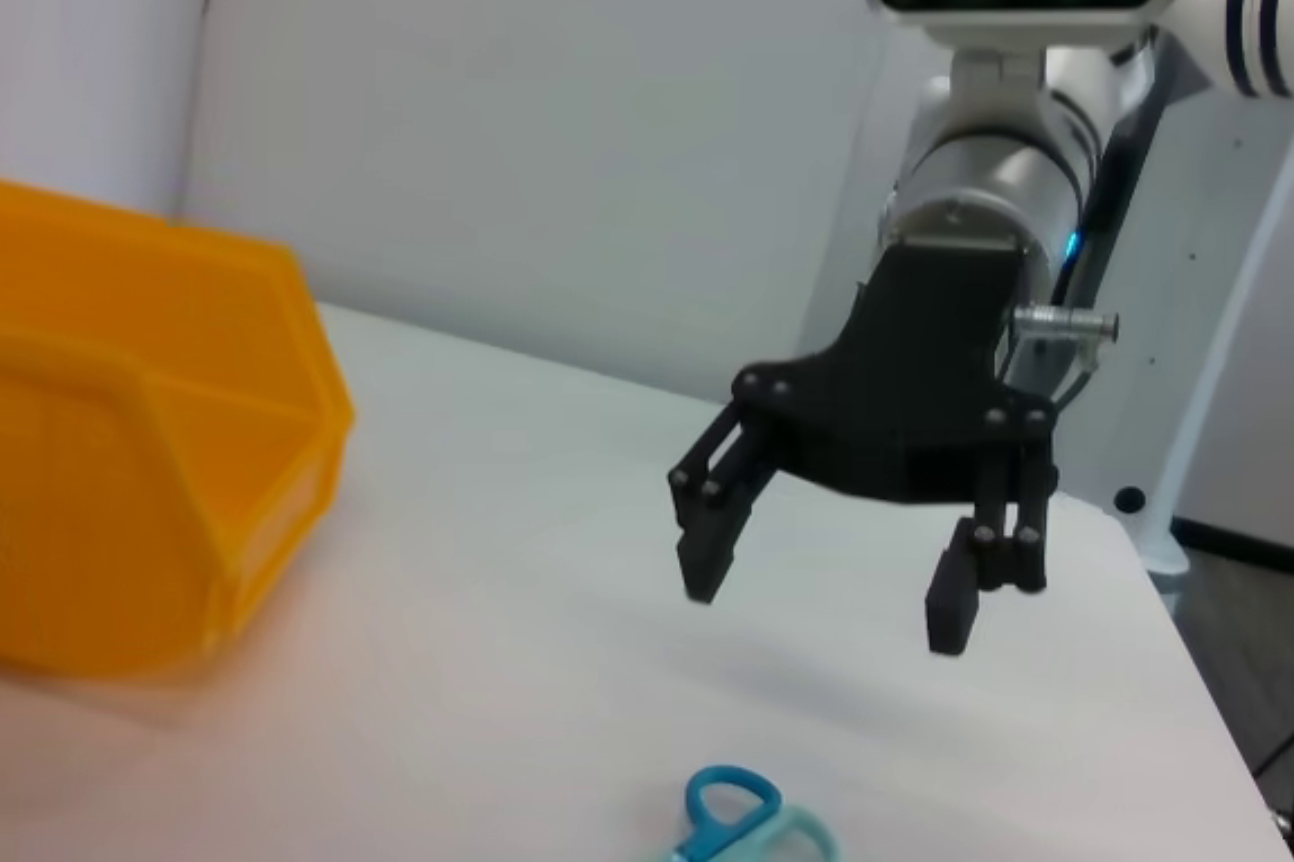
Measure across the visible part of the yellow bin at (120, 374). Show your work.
True size ≈ 16.7 cm
Opposite edges: (28, 664), (133, 215)
Apparent size = sqrt((133 - 28)^2 + (664 - 215)^2) = 461 px
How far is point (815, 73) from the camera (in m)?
0.771
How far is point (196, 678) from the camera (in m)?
0.455
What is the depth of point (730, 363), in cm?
82.9
